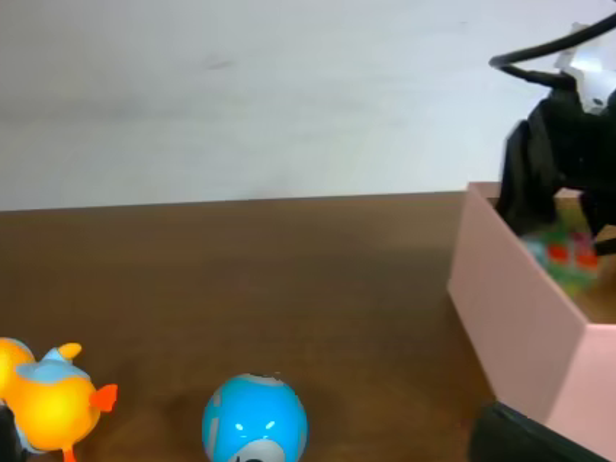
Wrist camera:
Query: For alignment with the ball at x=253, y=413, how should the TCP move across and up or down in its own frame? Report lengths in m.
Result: right by 0.002 / down by 0.105
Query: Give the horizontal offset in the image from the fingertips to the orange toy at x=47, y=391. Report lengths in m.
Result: left by 0.117
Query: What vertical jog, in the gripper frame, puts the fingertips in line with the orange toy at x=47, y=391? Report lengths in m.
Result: down by 0.115
